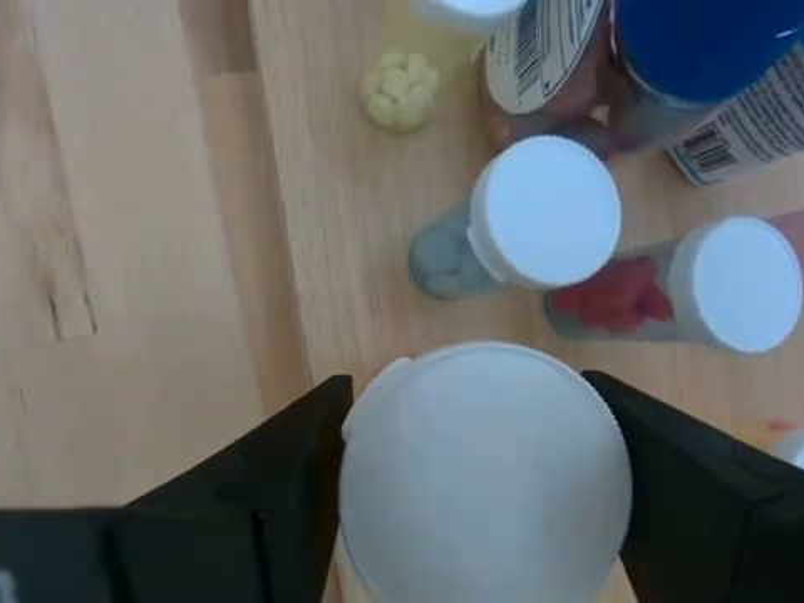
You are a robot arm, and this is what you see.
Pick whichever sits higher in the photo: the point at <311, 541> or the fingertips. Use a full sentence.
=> The fingertips are higher in the photo.
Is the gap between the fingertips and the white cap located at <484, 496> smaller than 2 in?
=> yes
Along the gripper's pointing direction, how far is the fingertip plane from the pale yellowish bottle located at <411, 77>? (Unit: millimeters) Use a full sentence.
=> The forward distance from the fingertips along the gripper's axis to the pale yellowish bottle located at <411, 77> is 63 mm.
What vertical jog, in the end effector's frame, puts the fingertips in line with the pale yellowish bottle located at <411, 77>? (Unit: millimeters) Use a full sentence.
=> The up/down move of the end effector in its own frame that lines it up with the pale yellowish bottle located at <411, 77> is 61 mm up.
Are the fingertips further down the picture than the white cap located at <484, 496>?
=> No.
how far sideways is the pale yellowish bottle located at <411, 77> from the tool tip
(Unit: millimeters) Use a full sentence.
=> The off-center distance of the pale yellowish bottle located at <411, 77> from the gripper centerline is 12 mm to the left.
